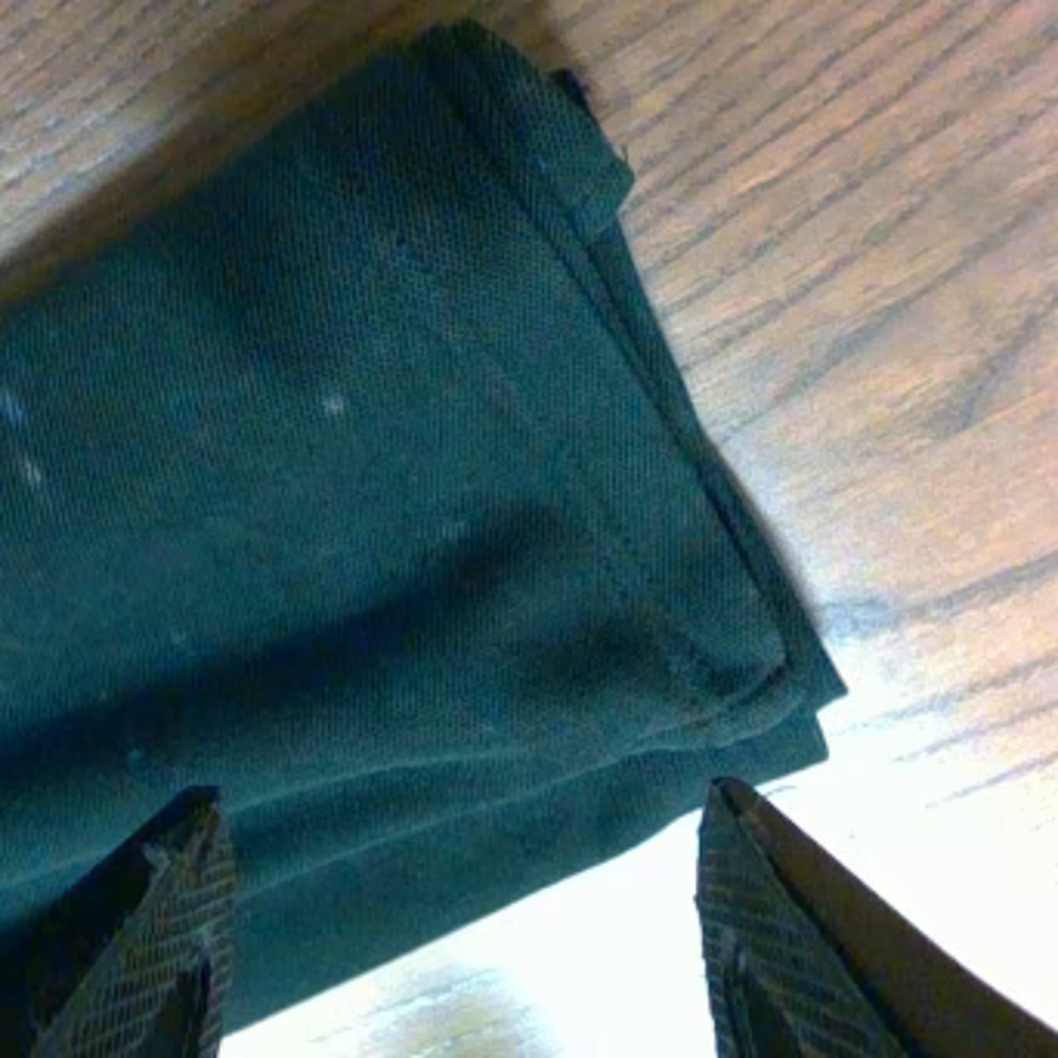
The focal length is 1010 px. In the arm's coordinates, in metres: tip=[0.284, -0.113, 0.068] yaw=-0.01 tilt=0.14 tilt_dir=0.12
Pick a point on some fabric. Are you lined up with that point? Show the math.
Fabric: pixel (286, 533)
Going straight down, the gripper lands at: (395, 520)
Offset right in the picture ≈ -0.018 m
Offset up in the picture ≈ -0.002 m
Picture right, in the arm's axes = (cos(yaw), sin(yaw)) = (cos(-0.01), sin(-0.01)) = (1.000, -0.010)
Picture up, in the arm's axes = (-sin(yaw), cos(yaw)) = (0.010, 1.000)
Move = offset right · picture right + offset up · picture up = -0.018 · (1.000, -0.010) + (-0.002) · (0.010, 1.000) = (-0.018, -0.002) m
Goal = tip + move = (0.284, -0.113) + (-0.018, -0.002) = (0.266, -0.115) m
Distance to move = √((-0.018)² + (-0.002)²) = 0.018 m
Lined up (within 0.02 m)? 0.018 < 0.02, so yes
